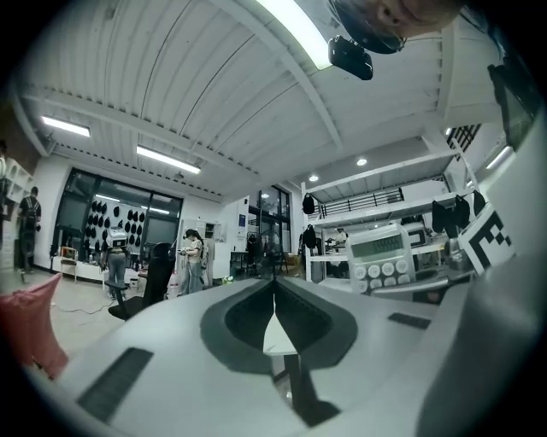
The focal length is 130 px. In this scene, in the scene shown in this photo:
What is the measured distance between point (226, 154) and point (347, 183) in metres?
2.166

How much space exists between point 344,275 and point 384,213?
5.060 ft

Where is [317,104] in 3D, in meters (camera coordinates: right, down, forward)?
(0.517, -1.298, 1.176)

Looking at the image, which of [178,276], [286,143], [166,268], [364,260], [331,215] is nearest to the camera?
[364,260]

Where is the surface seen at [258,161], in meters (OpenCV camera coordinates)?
(-0.303, -1.129, 2.557)

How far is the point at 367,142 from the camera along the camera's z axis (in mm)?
1659

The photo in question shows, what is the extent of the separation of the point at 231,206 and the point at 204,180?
1.523 metres

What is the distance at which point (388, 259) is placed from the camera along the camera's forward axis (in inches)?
5.39

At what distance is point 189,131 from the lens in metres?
1.639

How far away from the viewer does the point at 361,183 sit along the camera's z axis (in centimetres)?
136.2

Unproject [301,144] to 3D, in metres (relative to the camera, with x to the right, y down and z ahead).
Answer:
(0.499, -1.262, 2.082)

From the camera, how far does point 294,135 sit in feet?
6.181

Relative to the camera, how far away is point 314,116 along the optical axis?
4.996ft

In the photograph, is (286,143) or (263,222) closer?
(286,143)

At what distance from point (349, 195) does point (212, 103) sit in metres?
2.316

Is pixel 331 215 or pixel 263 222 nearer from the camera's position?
pixel 263 222

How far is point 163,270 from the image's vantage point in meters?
0.933

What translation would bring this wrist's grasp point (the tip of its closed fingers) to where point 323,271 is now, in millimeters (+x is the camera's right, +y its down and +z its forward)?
(746, 792, 1652)

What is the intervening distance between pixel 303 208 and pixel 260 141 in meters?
1.420

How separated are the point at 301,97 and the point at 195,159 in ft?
7.428

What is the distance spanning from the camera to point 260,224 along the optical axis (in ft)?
18.863

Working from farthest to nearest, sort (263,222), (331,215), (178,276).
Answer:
1. (331,215)
2. (263,222)
3. (178,276)

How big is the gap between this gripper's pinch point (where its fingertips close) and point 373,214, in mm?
1392

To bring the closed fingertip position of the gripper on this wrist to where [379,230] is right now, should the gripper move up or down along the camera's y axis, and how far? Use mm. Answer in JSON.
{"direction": "up", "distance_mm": 32}

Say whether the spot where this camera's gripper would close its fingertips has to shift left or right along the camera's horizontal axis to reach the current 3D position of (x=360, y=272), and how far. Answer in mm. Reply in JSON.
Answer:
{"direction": "right", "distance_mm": 116}

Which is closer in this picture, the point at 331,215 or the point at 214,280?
the point at 214,280

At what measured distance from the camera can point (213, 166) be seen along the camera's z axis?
8.552ft
